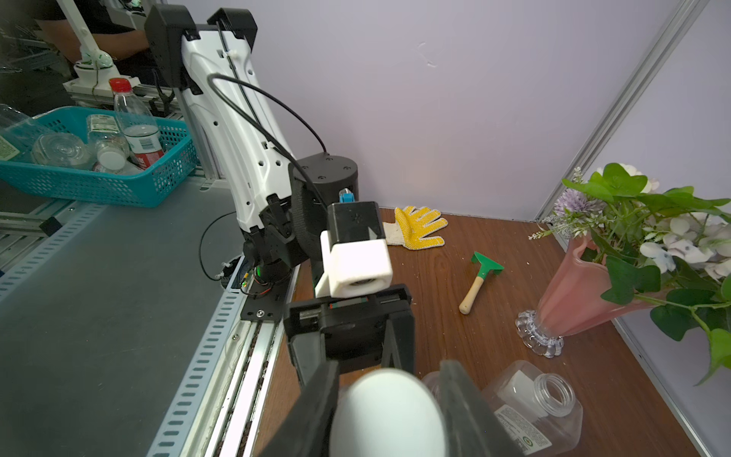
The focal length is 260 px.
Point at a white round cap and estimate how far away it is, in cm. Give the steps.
Location: (387, 419)
Opposite edges: (335, 412), (440, 412)
Span in the image = 440 - 335 = 105 px
True span ≈ 3.0 cm
Depth = focal length · true span / span in the image = 260 · 3.0 / 105 = 7.4 cm
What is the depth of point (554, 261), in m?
0.705
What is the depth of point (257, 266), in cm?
49.5
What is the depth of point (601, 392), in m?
0.469
